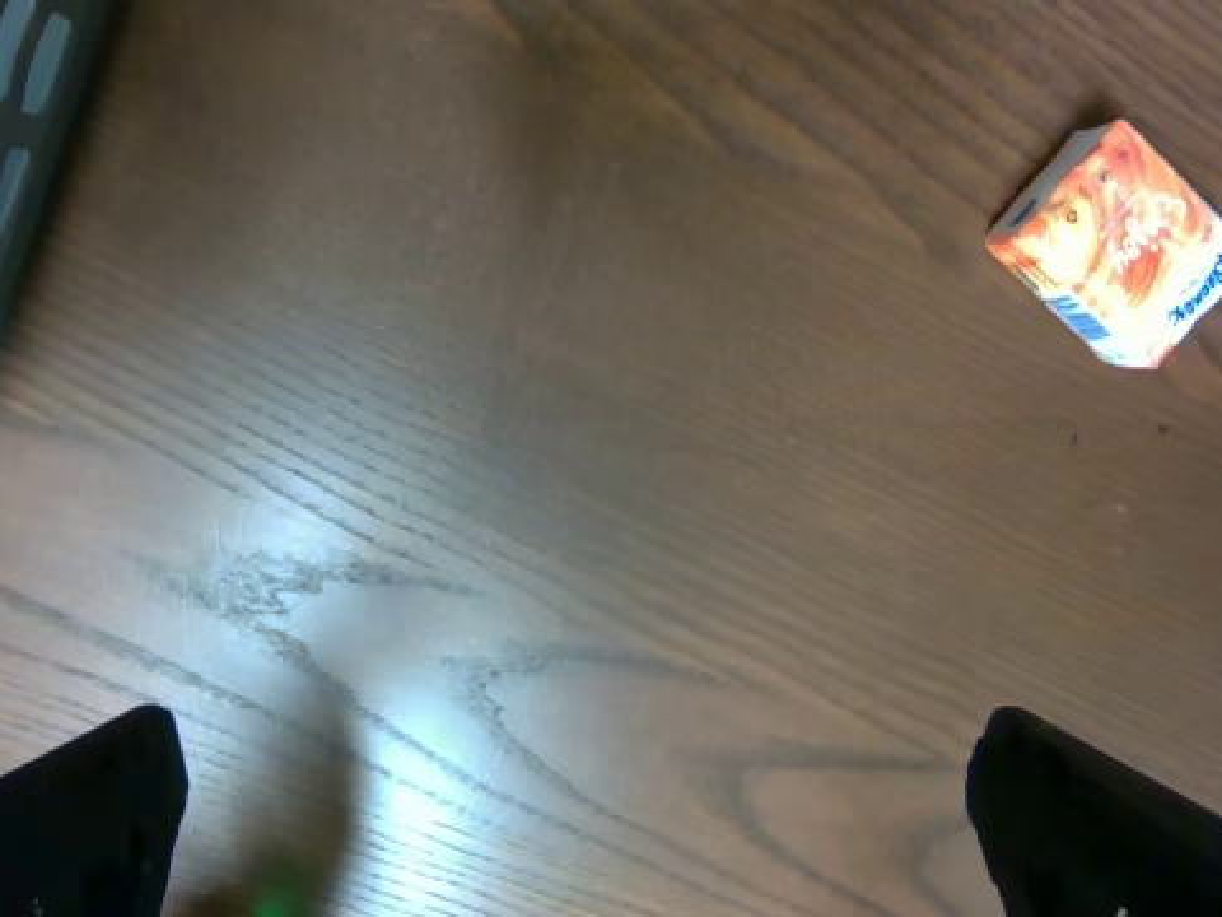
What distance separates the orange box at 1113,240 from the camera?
The depth is 27.9 centimetres.
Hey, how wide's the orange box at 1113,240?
7.4 centimetres, roughly.
